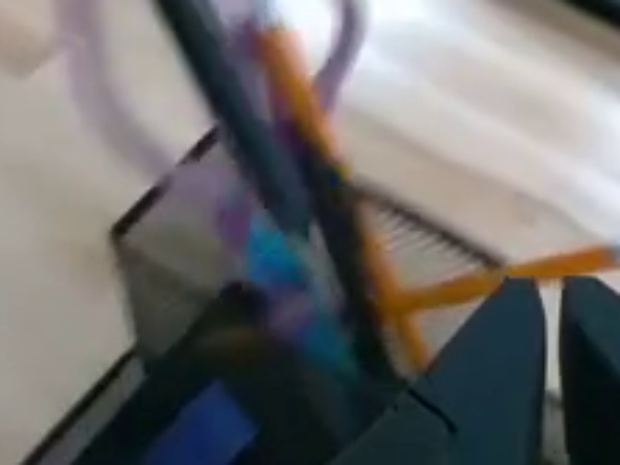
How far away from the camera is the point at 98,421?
31.7 centimetres

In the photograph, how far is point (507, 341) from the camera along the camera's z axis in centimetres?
8.4

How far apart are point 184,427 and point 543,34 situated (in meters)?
0.275

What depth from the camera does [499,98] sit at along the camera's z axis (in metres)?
0.420

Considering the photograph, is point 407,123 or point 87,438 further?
point 407,123

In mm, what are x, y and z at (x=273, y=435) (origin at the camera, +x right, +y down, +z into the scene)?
(-9, 60, 281)

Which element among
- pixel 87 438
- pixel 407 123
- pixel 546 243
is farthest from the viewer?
pixel 407 123

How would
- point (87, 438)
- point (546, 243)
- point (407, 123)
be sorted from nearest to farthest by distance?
point (87, 438)
point (546, 243)
point (407, 123)

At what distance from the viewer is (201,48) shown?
0.205 metres

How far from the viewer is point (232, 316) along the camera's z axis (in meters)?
0.256

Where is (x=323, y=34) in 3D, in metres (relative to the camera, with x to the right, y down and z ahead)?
(0.008, -0.095, 0.437)

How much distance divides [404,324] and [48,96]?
21.9cm

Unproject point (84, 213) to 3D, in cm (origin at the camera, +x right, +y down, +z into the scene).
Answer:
(-8.4, -0.8, 37.2)

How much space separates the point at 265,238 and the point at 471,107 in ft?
0.649

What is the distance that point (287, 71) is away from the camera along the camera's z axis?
23.3 centimetres

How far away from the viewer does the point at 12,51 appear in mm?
418

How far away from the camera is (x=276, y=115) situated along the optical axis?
22.7 centimetres

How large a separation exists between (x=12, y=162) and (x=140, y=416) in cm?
13.4

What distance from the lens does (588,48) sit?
1.453ft

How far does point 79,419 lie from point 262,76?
0.497ft

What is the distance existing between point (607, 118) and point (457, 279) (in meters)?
0.204
